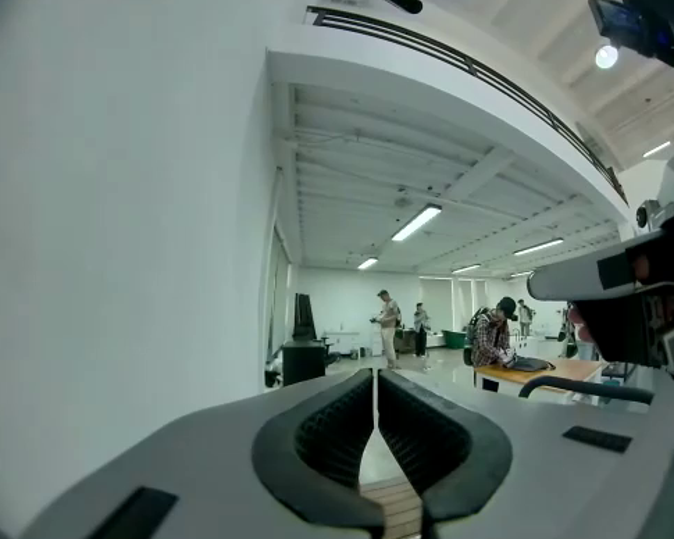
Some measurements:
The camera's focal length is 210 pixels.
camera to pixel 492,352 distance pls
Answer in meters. 1.769
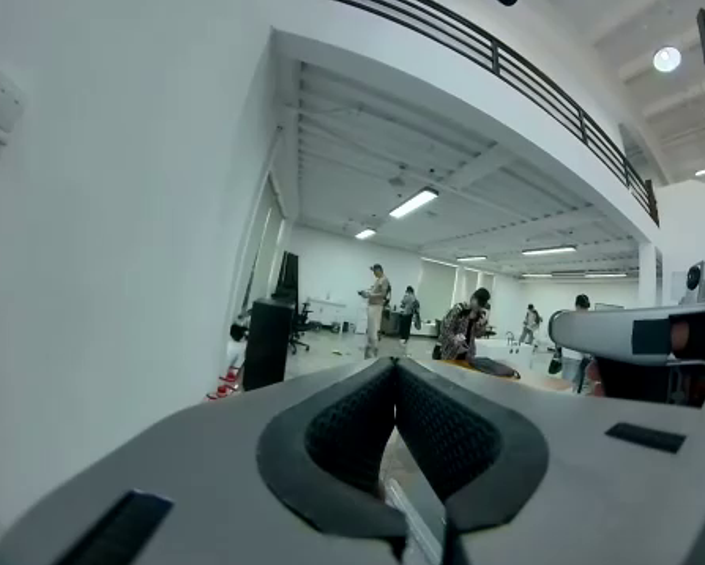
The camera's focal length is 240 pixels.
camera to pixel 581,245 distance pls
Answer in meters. 3.545
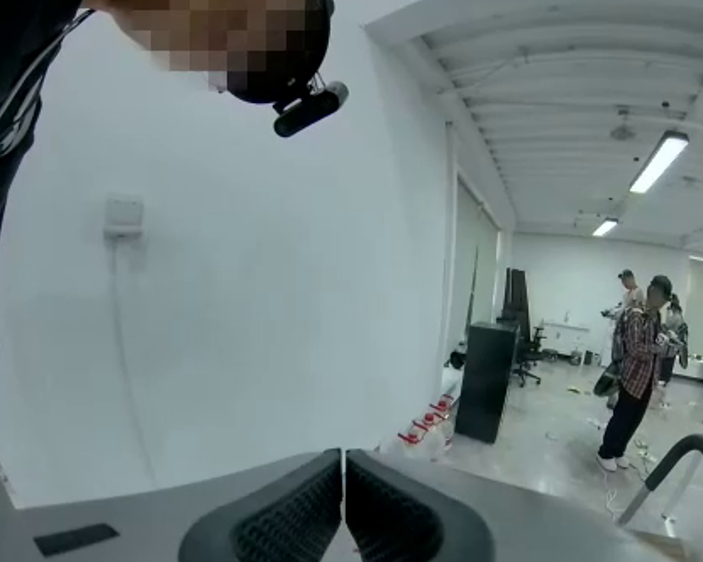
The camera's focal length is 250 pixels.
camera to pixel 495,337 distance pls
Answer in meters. 1.973
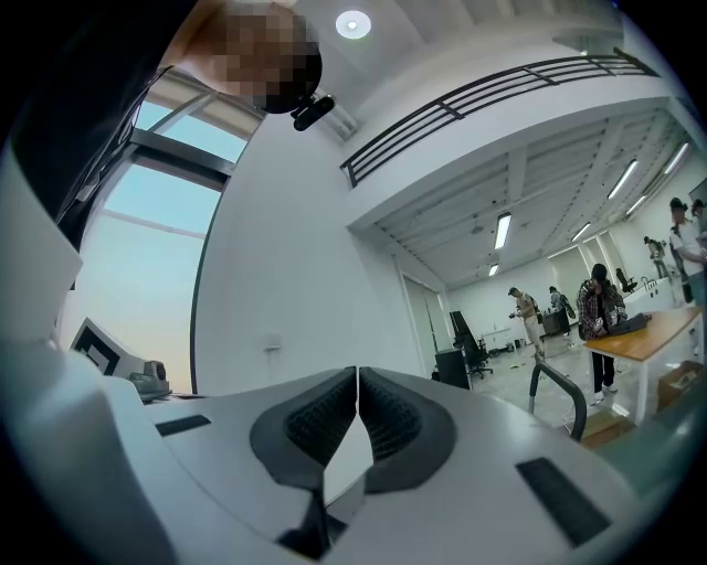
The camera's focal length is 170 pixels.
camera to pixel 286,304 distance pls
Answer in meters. 0.952
